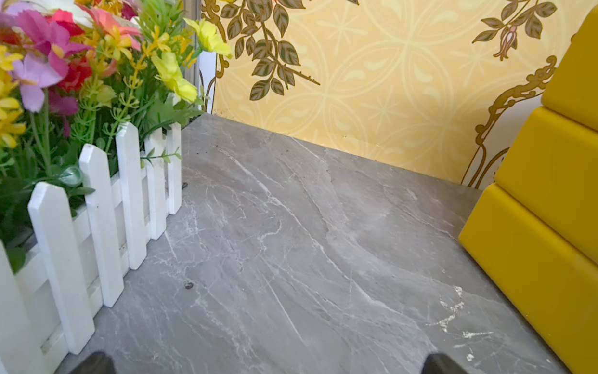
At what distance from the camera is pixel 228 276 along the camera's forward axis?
273 mm

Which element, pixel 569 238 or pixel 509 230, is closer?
pixel 569 238

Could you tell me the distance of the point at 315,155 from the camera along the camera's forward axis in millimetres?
493

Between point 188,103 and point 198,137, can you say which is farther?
point 198,137

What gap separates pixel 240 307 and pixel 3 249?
165 millimetres

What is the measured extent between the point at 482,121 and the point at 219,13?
1.370 ft

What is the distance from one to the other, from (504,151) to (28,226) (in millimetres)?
573

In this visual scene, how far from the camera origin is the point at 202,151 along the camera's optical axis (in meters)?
0.429

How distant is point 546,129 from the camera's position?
0.291 meters

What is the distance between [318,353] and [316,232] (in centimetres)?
12.8

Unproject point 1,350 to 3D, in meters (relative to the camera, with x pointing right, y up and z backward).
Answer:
(-0.135, -0.070, -0.131)

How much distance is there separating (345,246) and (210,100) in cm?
35.5

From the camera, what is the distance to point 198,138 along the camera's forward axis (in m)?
0.460

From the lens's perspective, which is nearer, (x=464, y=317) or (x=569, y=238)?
(x=569, y=238)

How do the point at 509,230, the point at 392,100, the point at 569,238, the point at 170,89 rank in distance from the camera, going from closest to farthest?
the point at 170,89 < the point at 569,238 < the point at 509,230 < the point at 392,100

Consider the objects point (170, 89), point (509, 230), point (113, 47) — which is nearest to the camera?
point (113, 47)

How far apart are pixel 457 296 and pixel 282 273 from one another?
16.4cm

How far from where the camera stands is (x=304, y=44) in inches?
19.22

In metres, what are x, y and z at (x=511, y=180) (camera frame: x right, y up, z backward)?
(0.192, 0.005, -0.322)

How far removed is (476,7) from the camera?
439 mm

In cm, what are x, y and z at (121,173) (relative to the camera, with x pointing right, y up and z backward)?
(-12.1, 0.9, -20.6)

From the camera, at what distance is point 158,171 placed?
252mm

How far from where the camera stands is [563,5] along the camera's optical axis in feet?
1.402
